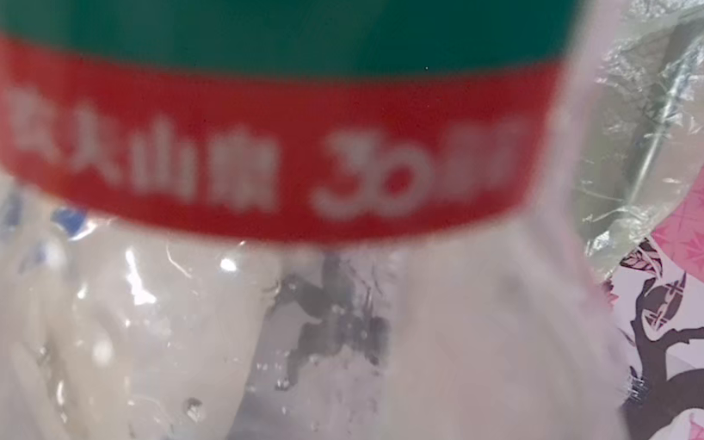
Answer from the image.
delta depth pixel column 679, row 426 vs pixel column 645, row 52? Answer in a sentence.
Depth difference is 39.3 cm.
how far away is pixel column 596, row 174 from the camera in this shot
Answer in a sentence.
It's about 23.7 cm away.
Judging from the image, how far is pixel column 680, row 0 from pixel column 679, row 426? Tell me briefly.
Around 50.0 cm.
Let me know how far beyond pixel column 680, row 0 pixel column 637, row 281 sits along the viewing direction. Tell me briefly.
41.8 cm behind.
